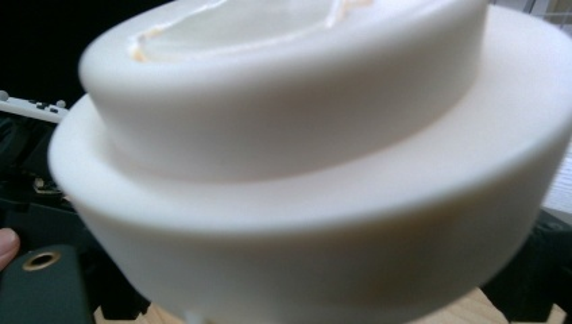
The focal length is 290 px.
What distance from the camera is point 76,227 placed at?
0.182 metres

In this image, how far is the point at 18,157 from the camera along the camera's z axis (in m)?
0.172

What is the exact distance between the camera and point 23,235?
0.552 feet

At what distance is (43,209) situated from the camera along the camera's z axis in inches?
6.73

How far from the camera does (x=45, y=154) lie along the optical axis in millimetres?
180

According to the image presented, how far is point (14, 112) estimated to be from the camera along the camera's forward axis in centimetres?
17.3

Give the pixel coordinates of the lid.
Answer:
(304, 168)

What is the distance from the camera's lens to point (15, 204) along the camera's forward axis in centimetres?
16.4

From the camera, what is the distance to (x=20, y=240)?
6.60 inches
